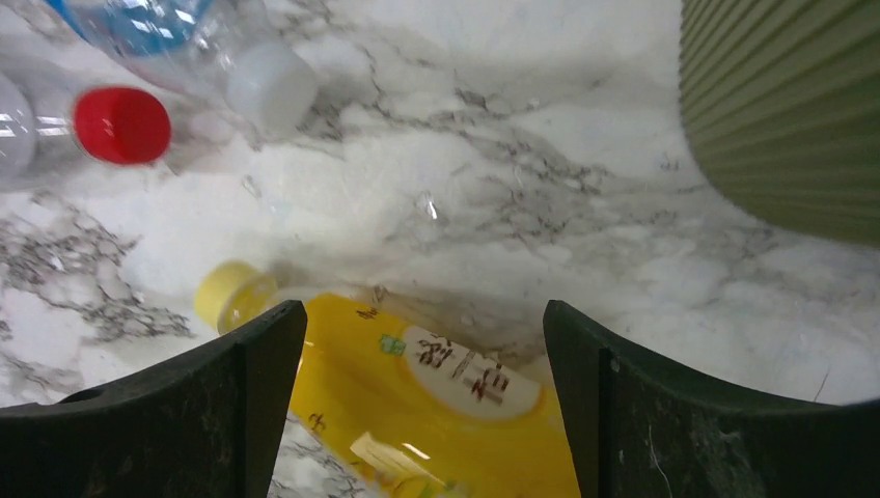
If the red cap at <120, 116> had been mistakenly moved to exactly where the yellow bottle at <441, 424> is, which way would it need to go back in the image, left or right?
Left
Which side edge, left or right, could the red cap at <120, 116> reach with the shorter sideways trip?
Left
